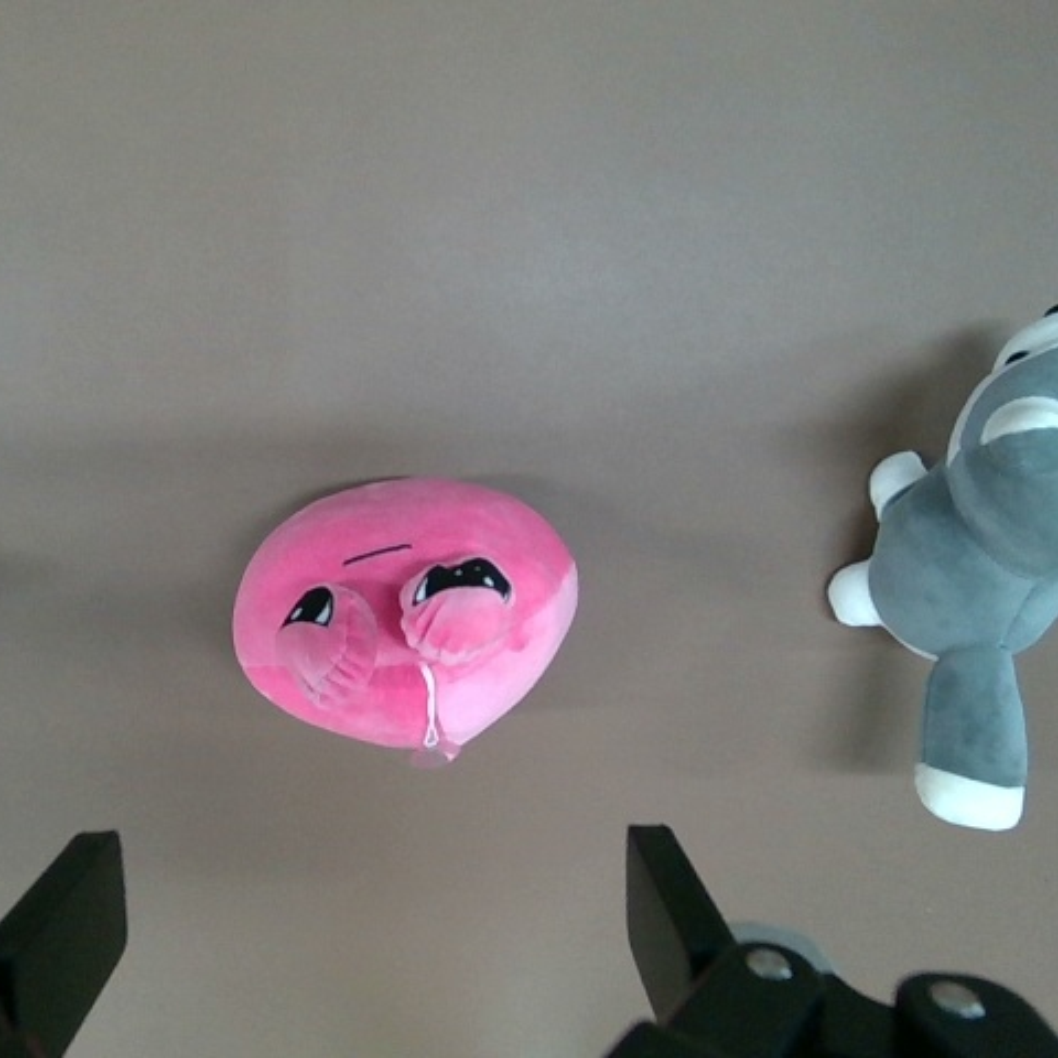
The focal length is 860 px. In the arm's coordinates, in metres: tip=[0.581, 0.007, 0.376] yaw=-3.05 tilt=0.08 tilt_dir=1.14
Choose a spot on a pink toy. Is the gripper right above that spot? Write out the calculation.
Pink toy: at (406, 607)
Going straight down, the gripper lands at: (422, 578)
Offset right in the image ≈ -0.007 m
Offset up in the image ≈ -0.011 m
Image right, in the arm's axes = (cos(yaw), sin(yaw)) = (cos(-3.05), sin(-3.05)) = (-0.996, -0.091)
Image up, in the arm's axes = (-sin(yaw), cos(yaw)) = (0.091, -0.996)
Move = offset right * image right + offset up * image up = -0.007 * (-0.996, -0.091) + (-0.011) * (0.091, -0.996) = (0.006, 0.012) m
New position = tip + move = (0.581, 0.007) + (0.006, 0.012) = (0.587, 0.019) m
Distance to move = sqrt(0.006^2 + 0.012^2) = 0.013 m
Lined up (within 0.02 m)? 0.013 < 0.02, so yes
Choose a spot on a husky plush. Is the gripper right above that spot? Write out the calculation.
Husky plush: at (992, 534)
Going straight down, the gripper lands at: (422, 578)
Offset right in the image ≈ 0.283 m
Offset up in the image ≈ 0.007 m
Image right, in the arm's axes = (cos(yaw), sin(yaw)) = (cos(-3.05), sin(-3.05)) = (-0.996, -0.091)
Image up, in the arm's axes = (-sin(yaw), cos(yaw)) = (0.091, -0.996)
Move = offset right * image right + offset up * image up = 0.283 * (-0.996, -0.091) + 0.007 * (0.091, -0.996) = (-0.281, -0.033) m
New position = tip + move = (0.581, 0.007) + (-0.281, -0.033) = (0.300, -0.026) m
Distance to move = sqrt((-0.281)^2 + (-0.033)^2) = 0.283 m
Lined up (within 0.02 m)? 0.283 >= 0.02, so no
